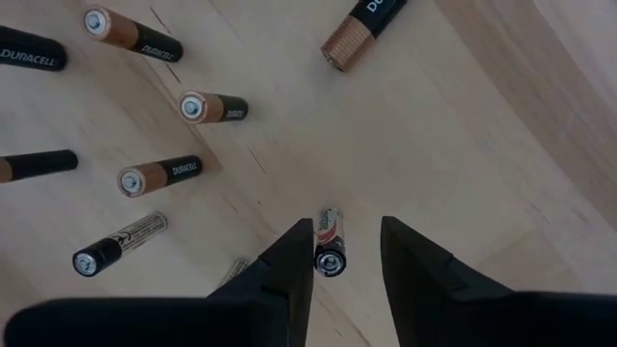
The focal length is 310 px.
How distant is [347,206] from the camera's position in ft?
0.452

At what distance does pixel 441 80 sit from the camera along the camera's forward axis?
12.5 cm

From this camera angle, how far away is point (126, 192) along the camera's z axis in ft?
0.332

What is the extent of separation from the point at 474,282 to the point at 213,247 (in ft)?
0.385

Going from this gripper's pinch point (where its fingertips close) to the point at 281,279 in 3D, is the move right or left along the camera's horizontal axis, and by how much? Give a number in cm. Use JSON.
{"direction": "left", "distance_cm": 1.7}

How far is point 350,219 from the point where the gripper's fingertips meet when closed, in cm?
3.0

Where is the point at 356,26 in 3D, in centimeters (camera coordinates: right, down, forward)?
(1.7, -5.4, 11.4)

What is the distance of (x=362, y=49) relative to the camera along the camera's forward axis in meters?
0.118

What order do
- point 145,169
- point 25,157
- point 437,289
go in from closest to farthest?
1. point 437,289
2. point 145,169
3. point 25,157

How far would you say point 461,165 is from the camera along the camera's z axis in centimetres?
13.0

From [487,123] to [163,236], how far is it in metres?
0.152

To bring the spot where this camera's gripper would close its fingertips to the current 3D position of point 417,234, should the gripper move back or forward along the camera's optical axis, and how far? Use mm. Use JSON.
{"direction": "back", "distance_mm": 21}

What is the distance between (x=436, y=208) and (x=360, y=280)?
0.154 feet

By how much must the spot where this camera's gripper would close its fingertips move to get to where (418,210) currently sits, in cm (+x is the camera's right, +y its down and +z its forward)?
(3.6, -0.4, 2.6)

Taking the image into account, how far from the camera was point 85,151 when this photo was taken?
146mm

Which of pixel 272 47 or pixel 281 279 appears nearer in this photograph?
pixel 281 279

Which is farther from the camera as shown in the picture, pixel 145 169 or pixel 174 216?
pixel 174 216

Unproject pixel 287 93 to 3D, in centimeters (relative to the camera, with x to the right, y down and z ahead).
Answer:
(-1.0, -3.5, 13.2)

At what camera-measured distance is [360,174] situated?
135 millimetres

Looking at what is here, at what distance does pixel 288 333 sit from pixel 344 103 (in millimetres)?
94

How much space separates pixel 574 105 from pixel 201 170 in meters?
0.156

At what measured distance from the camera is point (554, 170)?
0.415 ft

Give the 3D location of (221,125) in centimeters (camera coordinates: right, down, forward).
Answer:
(-3.9, -2.2, 13.7)

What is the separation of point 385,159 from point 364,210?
2.4 cm

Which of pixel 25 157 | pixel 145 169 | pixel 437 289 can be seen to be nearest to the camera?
pixel 437 289

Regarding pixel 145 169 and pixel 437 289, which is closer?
pixel 437 289

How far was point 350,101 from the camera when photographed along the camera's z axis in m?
0.130
